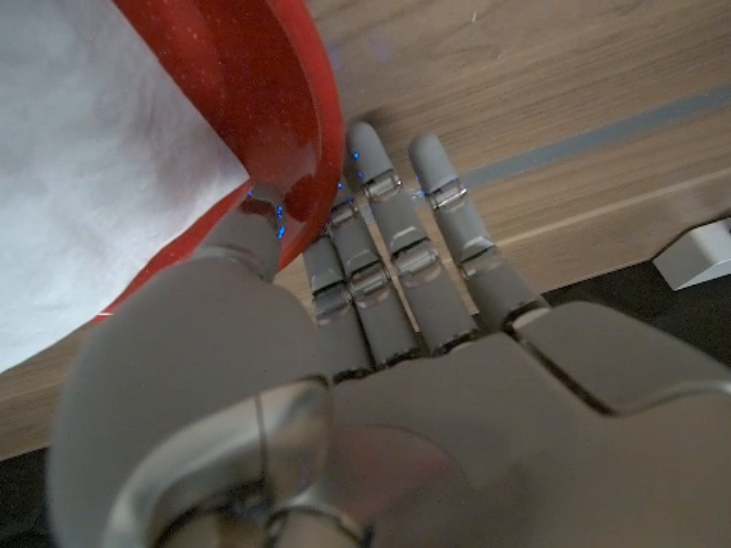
[INFO] pixel (587, 79) depth (from camera) (cm): 18.8
[INFO] line length pixel (661, 75) to pixel (710, 113) (cm): 7.8
[INFO] spatial distance pixel (605, 107) to pixel (587, 79) (cm): 3.1
[INFO] distance from camera to pixel (561, 271) (cm): 40.5
[INFO] camera-to-pixel (491, 130) distance (cm): 19.9
[INFO] pixel (661, 75) distance from lens (cm): 20.0
[INFO] pixel (495, 219) / pixel (491, 130) distance (cm): 9.4
